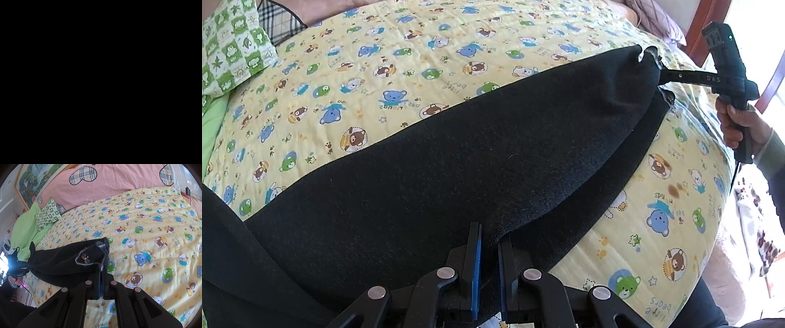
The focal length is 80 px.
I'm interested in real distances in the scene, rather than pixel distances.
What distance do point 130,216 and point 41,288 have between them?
0.400 metres

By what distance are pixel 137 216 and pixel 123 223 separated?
0.053m

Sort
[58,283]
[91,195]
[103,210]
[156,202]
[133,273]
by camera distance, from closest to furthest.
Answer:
[133,273], [58,283], [156,202], [103,210], [91,195]

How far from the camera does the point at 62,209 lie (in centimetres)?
59.3

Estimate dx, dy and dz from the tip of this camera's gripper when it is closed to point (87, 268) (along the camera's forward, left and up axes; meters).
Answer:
(0.014, 0.025, -0.005)

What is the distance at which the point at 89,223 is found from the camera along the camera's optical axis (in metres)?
0.320

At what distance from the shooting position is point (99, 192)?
1.403 ft

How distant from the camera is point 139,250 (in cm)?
14.8

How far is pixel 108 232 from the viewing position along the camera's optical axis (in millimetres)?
228

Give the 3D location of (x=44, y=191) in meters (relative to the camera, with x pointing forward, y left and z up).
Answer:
(0.472, 0.559, 0.555)

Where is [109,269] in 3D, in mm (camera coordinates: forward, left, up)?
(150, -19, -45)

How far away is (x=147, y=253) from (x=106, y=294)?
11.7 centimetres

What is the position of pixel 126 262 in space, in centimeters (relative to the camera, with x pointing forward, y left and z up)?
(14.4, -5.2, -3.1)

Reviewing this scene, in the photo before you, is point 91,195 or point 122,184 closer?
point 122,184

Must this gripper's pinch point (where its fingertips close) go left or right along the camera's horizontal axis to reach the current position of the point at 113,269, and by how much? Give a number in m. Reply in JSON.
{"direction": "right", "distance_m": 0.026}

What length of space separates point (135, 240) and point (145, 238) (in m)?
0.027

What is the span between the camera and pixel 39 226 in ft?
1.985

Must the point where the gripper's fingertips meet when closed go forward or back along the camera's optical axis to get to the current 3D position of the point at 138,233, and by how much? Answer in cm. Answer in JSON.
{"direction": "forward", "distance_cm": 4.6}

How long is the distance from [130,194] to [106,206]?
0.536ft

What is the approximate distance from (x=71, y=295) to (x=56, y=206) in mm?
781

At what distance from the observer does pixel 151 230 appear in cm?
16.1

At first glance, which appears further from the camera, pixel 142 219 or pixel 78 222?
pixel 78 222

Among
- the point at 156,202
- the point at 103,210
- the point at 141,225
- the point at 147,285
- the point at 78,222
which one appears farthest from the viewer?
the point at 78,222

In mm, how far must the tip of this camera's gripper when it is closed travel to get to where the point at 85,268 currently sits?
35

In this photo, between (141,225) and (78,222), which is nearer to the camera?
(141,225)

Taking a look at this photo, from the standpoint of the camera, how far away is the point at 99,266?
111 mm

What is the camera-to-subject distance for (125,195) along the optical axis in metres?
0.357
